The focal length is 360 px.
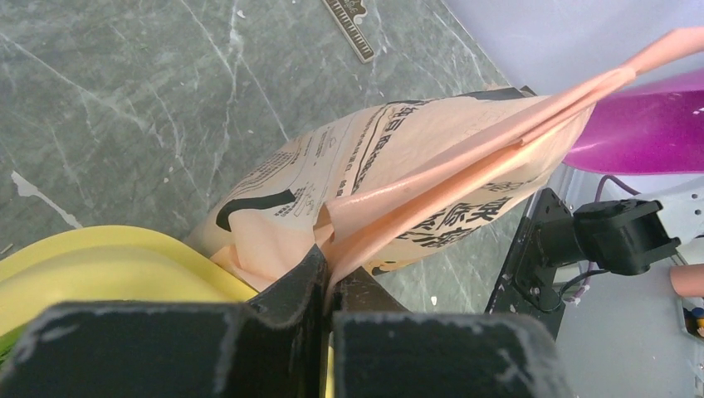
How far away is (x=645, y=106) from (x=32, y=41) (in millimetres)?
427

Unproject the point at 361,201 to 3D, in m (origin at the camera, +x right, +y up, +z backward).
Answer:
(0.003, 0.000, -0.106)

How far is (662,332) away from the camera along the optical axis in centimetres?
65.1

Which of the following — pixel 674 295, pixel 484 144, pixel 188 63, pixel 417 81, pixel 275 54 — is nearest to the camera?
pixel 484 144

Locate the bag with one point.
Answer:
(398, 157)

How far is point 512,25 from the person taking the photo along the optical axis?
61.7cm

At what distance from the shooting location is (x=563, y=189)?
0.612 meters

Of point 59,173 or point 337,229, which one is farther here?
point 59,173

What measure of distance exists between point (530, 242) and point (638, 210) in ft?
0.450

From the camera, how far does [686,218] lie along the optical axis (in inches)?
15.77

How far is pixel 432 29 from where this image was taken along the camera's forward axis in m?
0.559

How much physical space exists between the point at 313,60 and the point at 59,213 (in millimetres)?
294

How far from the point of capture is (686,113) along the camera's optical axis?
0.591 feet

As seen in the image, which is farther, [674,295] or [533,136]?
[674,295]

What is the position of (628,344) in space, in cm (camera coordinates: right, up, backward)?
(45.9, -23.7, -58.5)

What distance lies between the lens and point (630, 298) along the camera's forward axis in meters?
0.630

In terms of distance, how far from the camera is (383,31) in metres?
0.500

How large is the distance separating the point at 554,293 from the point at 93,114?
0.589 metres
